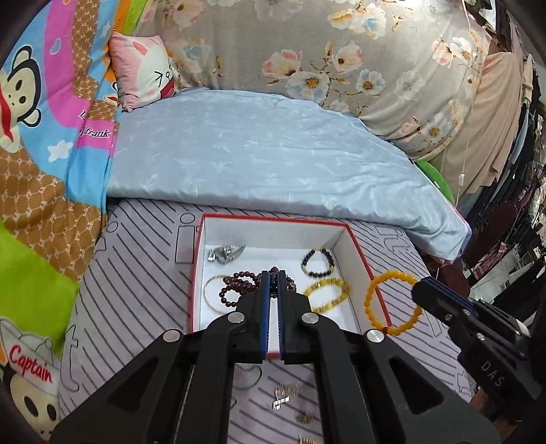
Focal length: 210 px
### Tell me the distance between the point at column 271, row 196 and the point at column 108, row 196.
[A] 22.4 centimetres
[B] 15.6 centimetres
[C] 32.3 centimetres
[D] 46.6 centimetres
[C]

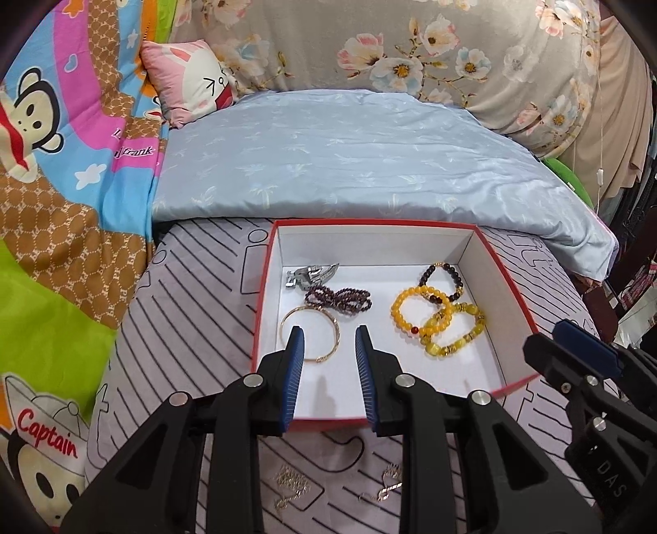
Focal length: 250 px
### Tell me the distance between the point at column 295, row 423 and the point at column 441, row 207.
[A] 15.5 centimetres
[B] 33.1 centimetres
[B]

